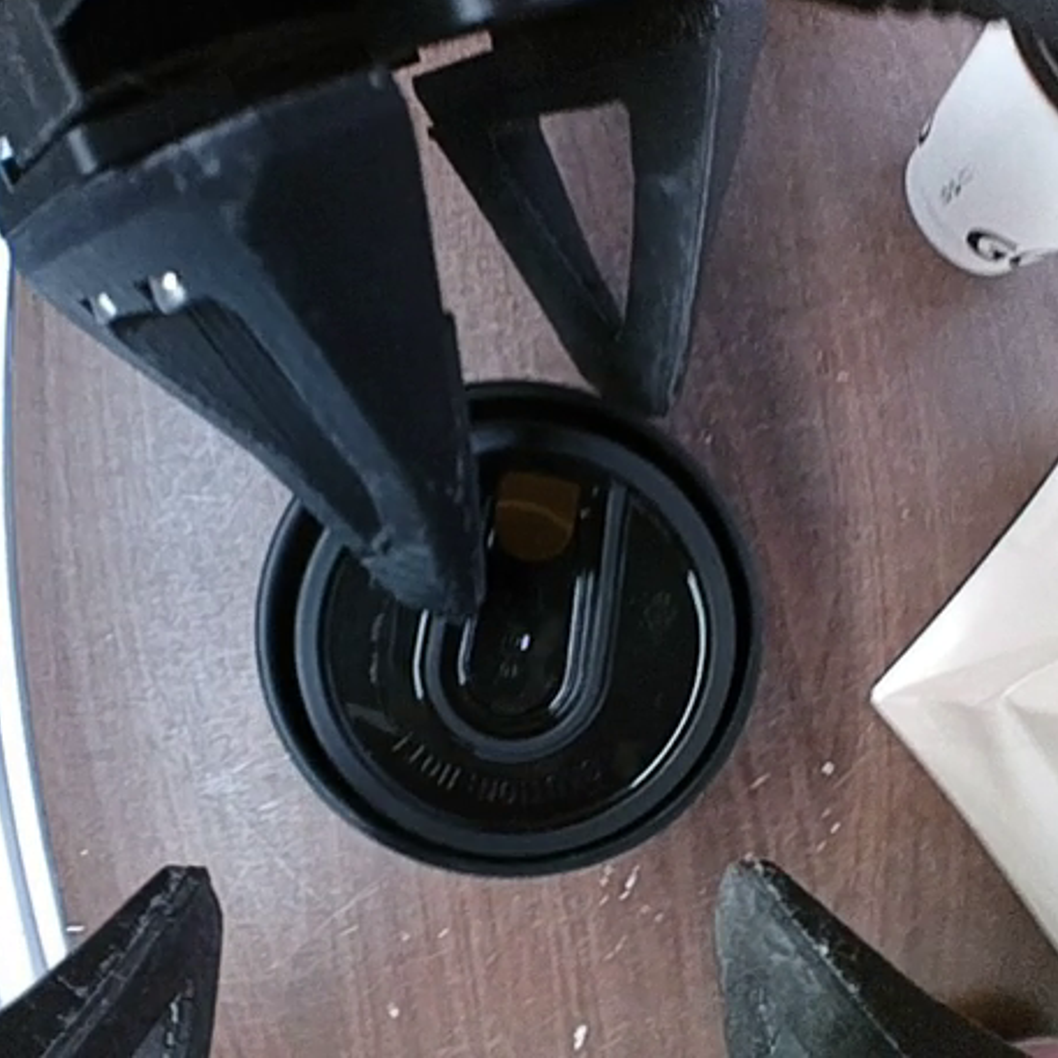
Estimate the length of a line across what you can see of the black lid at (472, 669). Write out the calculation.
Actual size ~ 8.2 cm
Endpoints: (307, 777), (716, 510)
Size in the image = sqrt((716 - 307)**2 + (777 - 510)**2) = 488 px
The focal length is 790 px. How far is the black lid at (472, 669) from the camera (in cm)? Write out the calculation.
Distance = focal length * actual size / size in the image = 790 * 8.2 / 488 = 13.3 cm
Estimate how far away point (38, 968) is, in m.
0.232
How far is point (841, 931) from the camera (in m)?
0.071
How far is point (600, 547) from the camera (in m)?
0.124
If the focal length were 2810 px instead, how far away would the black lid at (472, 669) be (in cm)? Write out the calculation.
Distance = focal length * actual size / size in the image = 2810 * 8.2 / 488 = 47.2 cm
